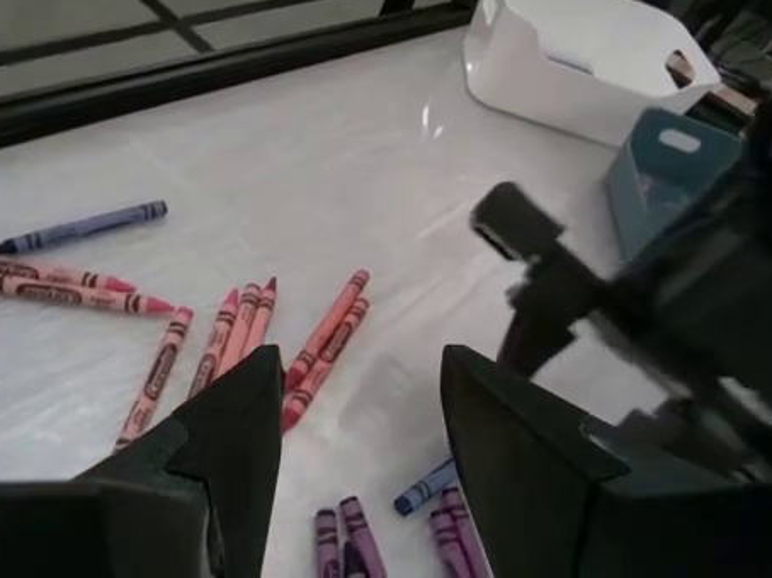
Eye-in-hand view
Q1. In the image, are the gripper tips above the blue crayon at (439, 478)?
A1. yes

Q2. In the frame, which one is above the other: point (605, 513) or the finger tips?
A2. the finger tips

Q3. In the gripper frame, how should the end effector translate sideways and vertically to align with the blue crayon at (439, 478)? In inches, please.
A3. 1.8 in right, then 4.4 in down

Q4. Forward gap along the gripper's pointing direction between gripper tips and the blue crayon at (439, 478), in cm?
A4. 10.1 cm

